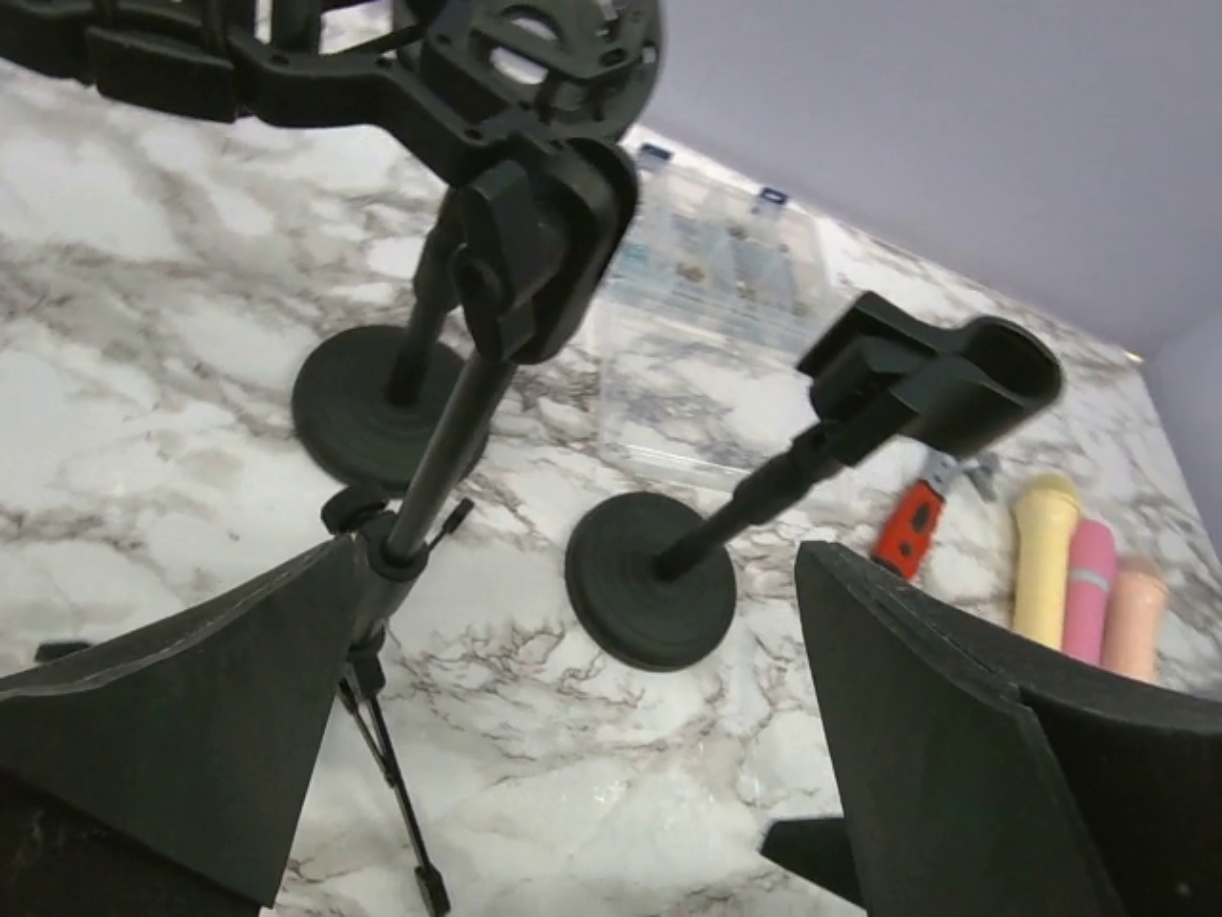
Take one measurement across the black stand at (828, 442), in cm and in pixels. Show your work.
Actual span ≈ 25.4 cm
Opposite edges: (582, 624), (996, 319)
Apparent span = sqrt((996 - 582)^2 + (624 - 319)^2) = 514 px
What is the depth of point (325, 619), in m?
0.129
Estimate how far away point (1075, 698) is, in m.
0.072
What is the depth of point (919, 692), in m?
0.092
